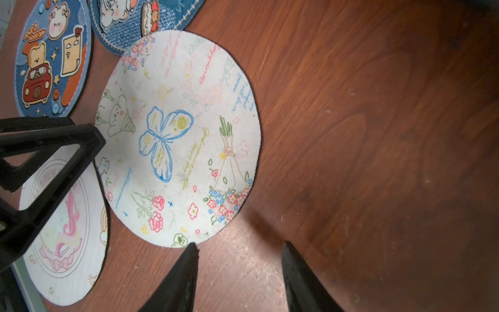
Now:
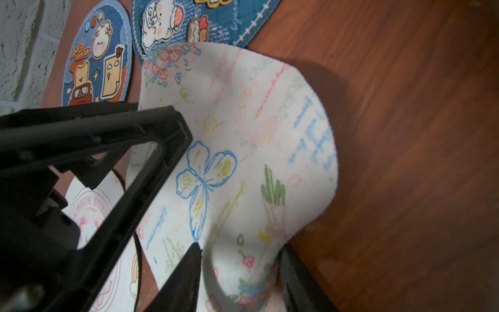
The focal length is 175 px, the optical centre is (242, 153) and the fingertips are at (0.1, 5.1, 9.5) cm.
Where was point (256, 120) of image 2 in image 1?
[201, 86]
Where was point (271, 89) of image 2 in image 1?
[209, 63]
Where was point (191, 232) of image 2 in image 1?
[159, 178]
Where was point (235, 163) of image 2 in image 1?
[191, 118]
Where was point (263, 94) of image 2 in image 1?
[202, 66]
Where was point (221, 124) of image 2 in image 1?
[171, 90]
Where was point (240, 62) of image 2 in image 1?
[181, 41]
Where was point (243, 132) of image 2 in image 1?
[191, 95]
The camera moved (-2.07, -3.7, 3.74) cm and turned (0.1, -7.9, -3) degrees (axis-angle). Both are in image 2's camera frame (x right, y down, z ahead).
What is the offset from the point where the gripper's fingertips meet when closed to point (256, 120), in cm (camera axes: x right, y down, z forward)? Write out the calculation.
Match in image 1: (201, 86)
Lens distortion: small, but non-square pixels can throw off triangulation
Estimated depth ≈ 9.6 cm
Right of the camera = (x − centre x) × depth ÷ focal length = (256 − 242) × 9.6 ÷ 175 = 0.8 cm
Down from the camera = (y − centre y) × depth ÷ focal length = (120 − 153) × 9.6 ÷ 175 = -1.8 cm
From the fingertips = (right, down, depth) − fingertips = (0.8, -1.8, 9.6) − (0.1, 5.1, 9.5) = (0.7, -6.9, 0.1) cm
Between the fingers? no
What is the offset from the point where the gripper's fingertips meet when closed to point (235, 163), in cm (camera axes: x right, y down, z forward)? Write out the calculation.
Match in image 1: (191, 118)
Lens distortion: small, but non-square pixels can throw off triangulation
Estimated depth ≈ 10.0 cm
Right of the camera = (x − centre x) × depth ÷ focal length = (235 − 242) × 10.0 ÷ 175 = -0.4 cm
Down from the camera = (y − centre y) × depth ÷ focal length = (163 − 153) × 10.0 ÷ 175 = 0.6 cm
From the fingertips = (right, down, depth) − fingertips = (-0.4, 0.6, 10.0) − (0.1, 5.1, 9.5) = (-0.5, -4.5, 0.5) cm
Between the fingers? no
